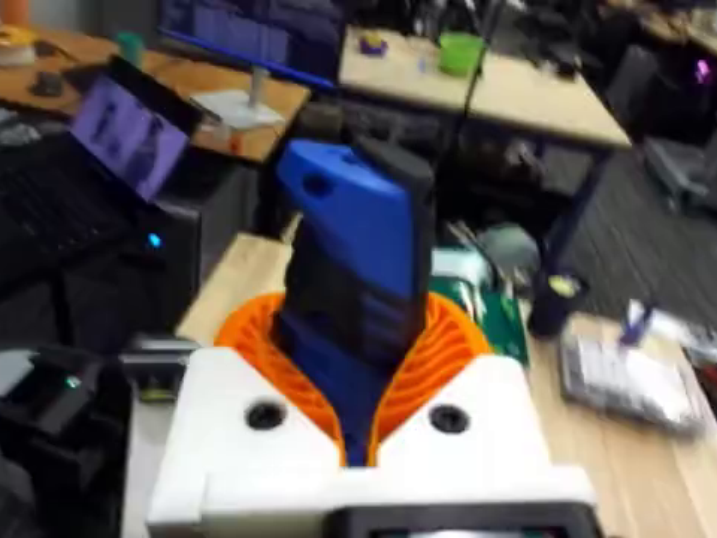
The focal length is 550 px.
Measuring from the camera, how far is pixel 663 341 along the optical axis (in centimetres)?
94.8

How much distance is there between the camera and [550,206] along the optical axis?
2.191m

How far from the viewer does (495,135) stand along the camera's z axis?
2.640 metres

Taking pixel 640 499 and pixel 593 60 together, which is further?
pixel 593 60

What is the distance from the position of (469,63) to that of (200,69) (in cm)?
118.9

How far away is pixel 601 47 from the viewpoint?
537.1 cm

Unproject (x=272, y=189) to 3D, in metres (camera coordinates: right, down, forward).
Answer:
(-0.321, -0.297, 2.018)

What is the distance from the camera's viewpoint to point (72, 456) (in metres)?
0.382

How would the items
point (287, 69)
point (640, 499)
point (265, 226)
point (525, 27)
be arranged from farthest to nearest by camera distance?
point (525, 27) > point (265, 226) > point (287, 69) > point (640, 499)

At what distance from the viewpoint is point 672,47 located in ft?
16.829

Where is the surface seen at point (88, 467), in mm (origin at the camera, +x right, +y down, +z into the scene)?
(-195, 144, 391)

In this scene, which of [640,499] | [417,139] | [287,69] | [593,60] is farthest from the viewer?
[593,60]

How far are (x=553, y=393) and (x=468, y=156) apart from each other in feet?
6.062

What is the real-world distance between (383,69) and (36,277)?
5.774 feet

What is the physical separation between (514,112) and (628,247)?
130.8 cm

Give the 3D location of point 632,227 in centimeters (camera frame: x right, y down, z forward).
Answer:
(157.1, -23.7, 319.4)

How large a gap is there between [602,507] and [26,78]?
166.4 centimetres

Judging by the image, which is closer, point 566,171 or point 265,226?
point 265,226

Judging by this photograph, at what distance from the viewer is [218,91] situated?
1645 mm

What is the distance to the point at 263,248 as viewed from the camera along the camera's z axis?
0.934 metres

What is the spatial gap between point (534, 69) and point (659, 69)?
8.241ft

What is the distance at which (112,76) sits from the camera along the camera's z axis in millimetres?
970

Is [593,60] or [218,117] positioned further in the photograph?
[593,60]
